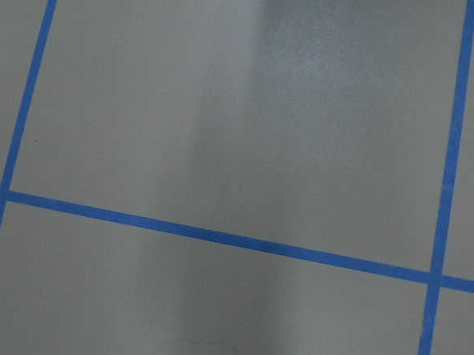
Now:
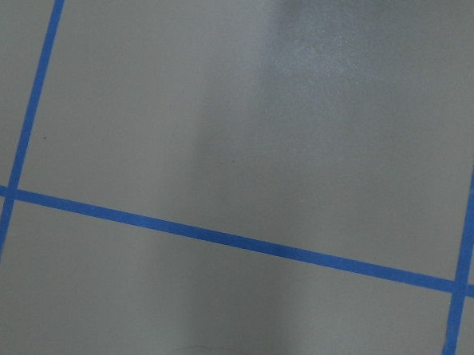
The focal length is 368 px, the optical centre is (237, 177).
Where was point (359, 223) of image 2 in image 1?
[339, 219]
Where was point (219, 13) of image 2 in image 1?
[204, 21]
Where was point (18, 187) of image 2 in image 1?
[10, 189]
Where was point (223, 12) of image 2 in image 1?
[207, 19]
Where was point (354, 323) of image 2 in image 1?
[336, 314]
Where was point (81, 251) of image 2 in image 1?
[72, 250]
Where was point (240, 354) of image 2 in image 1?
[227, 347]
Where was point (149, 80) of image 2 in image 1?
[137, 85]
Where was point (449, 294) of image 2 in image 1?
[425, 285]
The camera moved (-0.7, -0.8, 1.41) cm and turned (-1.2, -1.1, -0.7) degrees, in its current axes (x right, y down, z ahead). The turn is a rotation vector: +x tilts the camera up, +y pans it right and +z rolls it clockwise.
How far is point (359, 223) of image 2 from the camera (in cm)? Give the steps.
Match in image 1: (339, 219)
Lens distortion: small
Without the rotation = (339, 219) rotated by (1.2, 1.1, 0.7) degrees = (346, 213)
Shift in x = 346 - 359 = -13 px
Pixels from centre = 346 - 237 = 109 px
Depth = (focal length · move right - pixels from centre · move ahead) / shift = (368 · (-0.7) - 109 · 1.41) / (-13) = (-257.6 - 153.69) / (-13) = -411.29 / (-13) = 31.6 cm
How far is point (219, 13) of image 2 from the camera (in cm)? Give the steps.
Match in image 1: (204, 21)
Lens distortion: small
Without the rotation = (204, 21) rotated by (1.2, 1.1, 0.7) degrees = (213, 12)
Shift in x = 213 - 219 = -6 px, too small to triangulate
Estimated depth ≈ 33.8 cm
